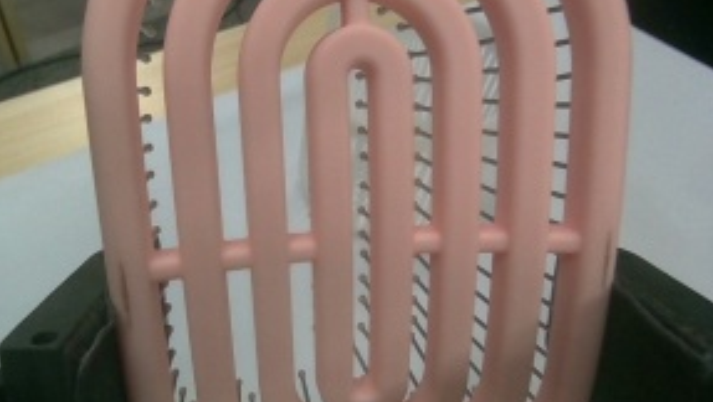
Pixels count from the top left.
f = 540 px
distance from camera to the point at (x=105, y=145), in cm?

6.4 centimeters

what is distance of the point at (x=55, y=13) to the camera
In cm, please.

146.8 centimeters

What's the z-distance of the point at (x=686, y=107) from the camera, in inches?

20.1 inches

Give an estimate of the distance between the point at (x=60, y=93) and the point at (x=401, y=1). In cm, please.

42.0 centimeters

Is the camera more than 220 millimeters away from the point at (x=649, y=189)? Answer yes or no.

yes

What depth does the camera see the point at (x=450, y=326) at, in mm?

76 millimeters

